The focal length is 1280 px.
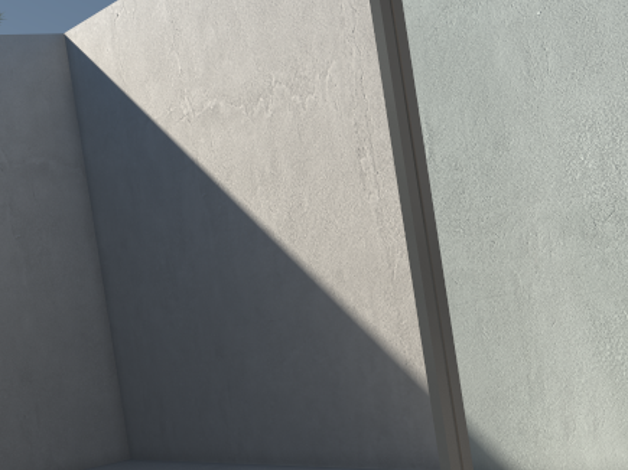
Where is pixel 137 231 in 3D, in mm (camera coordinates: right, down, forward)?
(-1059, -23, 7646)

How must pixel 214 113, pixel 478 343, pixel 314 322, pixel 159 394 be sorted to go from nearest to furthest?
1. pixel 478 343
2. pixel 314 322
3. pixel 214 113
4. pixel 159 394

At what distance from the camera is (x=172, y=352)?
24.5 feet

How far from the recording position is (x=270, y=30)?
640 cm

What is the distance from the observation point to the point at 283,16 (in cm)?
631

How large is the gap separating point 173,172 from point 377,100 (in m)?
1.80

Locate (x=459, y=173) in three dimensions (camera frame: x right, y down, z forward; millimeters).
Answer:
(212, -88, 1915)

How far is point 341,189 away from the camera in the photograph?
608 centimetres

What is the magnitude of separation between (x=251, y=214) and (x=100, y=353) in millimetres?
1877

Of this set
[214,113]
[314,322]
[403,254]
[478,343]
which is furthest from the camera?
[214,113]

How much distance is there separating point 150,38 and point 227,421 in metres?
2.22

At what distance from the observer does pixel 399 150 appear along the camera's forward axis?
6.05 ft

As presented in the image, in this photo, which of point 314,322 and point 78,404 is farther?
point 78,404

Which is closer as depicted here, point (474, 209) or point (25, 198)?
point (474, 209)

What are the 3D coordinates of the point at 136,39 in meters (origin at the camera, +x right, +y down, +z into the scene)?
(-1.03, -1.13, 7.43)

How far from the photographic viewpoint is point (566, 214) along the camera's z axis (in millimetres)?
2039

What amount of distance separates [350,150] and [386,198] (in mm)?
325

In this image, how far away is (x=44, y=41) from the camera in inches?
317

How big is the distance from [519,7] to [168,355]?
18.7 ft

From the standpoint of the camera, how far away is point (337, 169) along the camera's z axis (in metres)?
6.09

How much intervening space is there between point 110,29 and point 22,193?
1.14 metres

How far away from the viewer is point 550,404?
1969 mm
